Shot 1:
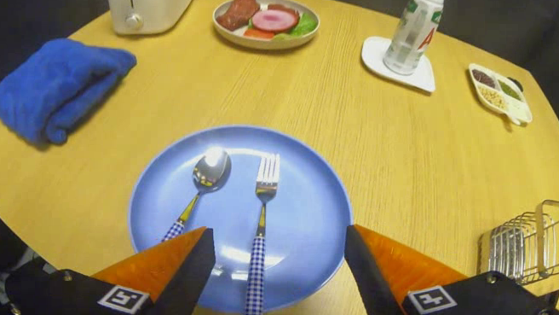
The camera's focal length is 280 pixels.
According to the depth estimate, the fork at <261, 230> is 24.2cm from the camera.
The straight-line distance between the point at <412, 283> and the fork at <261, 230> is 16.8cm.
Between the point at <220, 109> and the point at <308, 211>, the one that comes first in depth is the point at <308, 211>.
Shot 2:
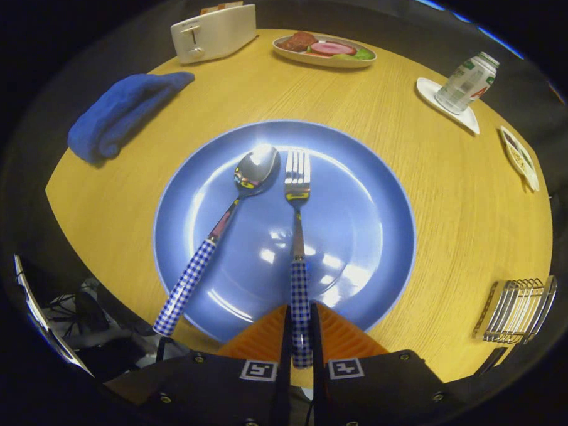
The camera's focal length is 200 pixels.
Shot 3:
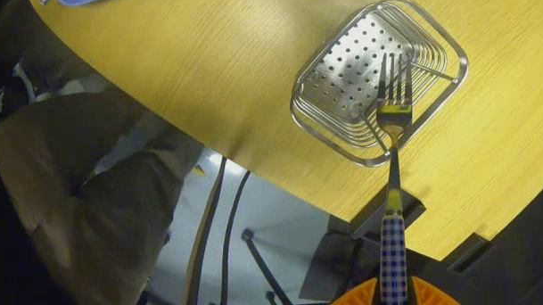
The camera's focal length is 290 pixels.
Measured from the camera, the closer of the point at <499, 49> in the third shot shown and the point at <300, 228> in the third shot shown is the point at <499, 49> in the third shot shown.
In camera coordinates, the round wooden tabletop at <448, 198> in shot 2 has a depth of 16.7cm.
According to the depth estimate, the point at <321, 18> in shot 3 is 23.0cm from the camera.
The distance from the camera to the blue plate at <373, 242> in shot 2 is 15.1cm.
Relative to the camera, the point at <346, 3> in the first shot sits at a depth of 57.3cm.
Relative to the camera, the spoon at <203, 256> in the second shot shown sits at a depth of 13.5cm.
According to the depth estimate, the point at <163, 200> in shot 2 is 14.1cm from the camera.
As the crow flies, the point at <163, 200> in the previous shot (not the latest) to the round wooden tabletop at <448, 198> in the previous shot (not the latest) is 27.9cm.
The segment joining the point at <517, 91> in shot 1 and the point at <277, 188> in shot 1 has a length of 56.8cm.
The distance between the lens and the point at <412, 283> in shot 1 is 8.8cm.
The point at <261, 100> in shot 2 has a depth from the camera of 21.7cm.
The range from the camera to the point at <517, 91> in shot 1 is 41.0cm.
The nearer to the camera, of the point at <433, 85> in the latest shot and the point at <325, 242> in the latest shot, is the point at <433, 85> in the latest shot.
